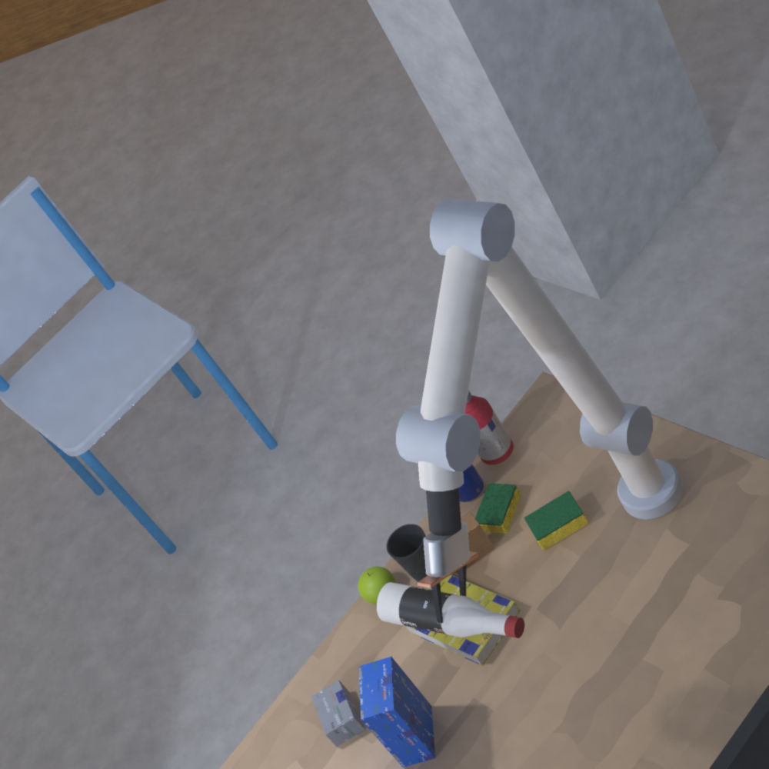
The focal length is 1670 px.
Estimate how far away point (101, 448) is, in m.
4.710
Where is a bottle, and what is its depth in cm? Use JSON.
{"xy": [454, 613], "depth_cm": 244.1}
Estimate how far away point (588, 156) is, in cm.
403.2
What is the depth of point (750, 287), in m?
4.037
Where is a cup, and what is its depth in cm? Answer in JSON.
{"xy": [408, 550], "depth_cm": 298.3}
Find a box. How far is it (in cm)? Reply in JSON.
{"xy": [396, 712], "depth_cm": 263.8}
